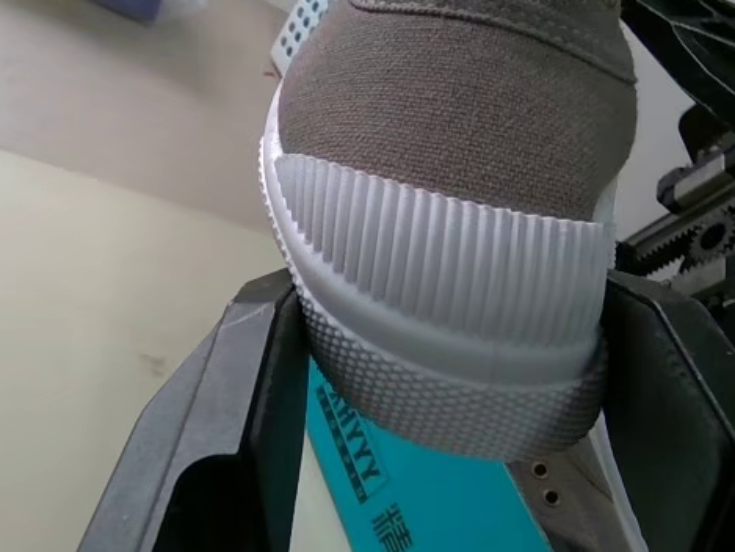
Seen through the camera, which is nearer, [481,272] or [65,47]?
[481,272]

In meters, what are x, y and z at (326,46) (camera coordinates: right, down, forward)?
(-0.005, -0.031, 0.083)

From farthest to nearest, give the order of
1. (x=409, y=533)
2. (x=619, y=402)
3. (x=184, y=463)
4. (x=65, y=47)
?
(x=65, y=47) > (x=409, y=533) > (x=619, y=402) > (x=184, y=463)

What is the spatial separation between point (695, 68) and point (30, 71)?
0.287 meters

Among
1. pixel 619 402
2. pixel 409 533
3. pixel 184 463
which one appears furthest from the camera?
pixel 409 533

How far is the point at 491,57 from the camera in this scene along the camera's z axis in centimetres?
7.4

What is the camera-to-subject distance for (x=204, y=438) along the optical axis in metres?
0.063

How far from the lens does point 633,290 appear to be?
3.20 inches

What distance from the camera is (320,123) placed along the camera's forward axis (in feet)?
0.262

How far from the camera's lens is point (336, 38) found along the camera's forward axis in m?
0.081

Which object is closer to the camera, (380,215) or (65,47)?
(380,215)

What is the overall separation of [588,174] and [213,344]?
50 millimetres

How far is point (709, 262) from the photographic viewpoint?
144 mm

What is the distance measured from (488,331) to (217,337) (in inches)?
1.29

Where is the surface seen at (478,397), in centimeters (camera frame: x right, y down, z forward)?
(1.4, 1.5, 7.6)

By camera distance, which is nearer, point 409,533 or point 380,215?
point 380,215

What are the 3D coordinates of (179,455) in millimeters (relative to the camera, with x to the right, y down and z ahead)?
(-19, 18, 63)

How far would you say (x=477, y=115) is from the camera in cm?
7.4

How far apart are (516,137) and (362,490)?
175mm

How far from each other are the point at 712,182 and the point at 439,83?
0.114 metres

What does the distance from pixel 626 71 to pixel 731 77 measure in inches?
1.84

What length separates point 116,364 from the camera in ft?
0.696

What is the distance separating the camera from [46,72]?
0.969 ft
